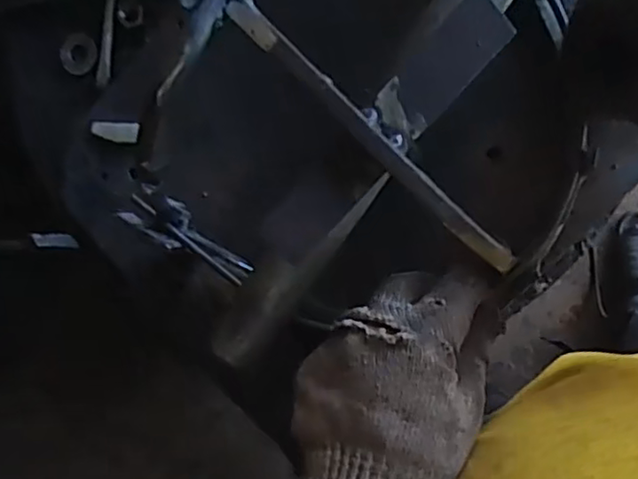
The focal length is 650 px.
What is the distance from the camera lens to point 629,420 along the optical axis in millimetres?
249

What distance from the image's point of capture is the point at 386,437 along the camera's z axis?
28.0cm

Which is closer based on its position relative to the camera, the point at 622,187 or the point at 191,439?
the point at 622,187

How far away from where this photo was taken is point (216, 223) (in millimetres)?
424

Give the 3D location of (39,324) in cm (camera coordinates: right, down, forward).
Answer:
(-56.0, 18.3, 139.0)

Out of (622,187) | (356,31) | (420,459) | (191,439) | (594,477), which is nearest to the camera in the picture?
(594,477)

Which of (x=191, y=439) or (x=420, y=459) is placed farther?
(x=191, y=439)

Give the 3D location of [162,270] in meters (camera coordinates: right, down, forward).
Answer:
(-0.096, 0.022, 0.426)

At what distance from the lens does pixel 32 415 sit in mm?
1417

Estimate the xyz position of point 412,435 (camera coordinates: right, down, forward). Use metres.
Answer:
(0.042, 0.088, 0.279)

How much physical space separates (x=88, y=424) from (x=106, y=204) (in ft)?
3.730

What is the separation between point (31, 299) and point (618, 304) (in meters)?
1.123

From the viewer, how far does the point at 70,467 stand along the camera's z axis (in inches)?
56.91

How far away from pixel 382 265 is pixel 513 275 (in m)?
0.090

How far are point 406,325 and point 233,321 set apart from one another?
111 millimetres

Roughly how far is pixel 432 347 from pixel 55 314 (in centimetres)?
124.6

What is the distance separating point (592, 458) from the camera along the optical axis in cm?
23.8

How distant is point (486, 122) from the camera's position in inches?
14.88

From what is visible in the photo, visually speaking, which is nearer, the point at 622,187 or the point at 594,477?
the point at 594,477

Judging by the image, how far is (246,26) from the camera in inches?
11.53

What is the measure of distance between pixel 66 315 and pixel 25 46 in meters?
1.000

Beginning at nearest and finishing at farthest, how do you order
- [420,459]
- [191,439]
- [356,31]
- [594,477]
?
[594,477]
[420,459]
[356,31]
[191,439]

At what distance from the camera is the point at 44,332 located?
1399 mm
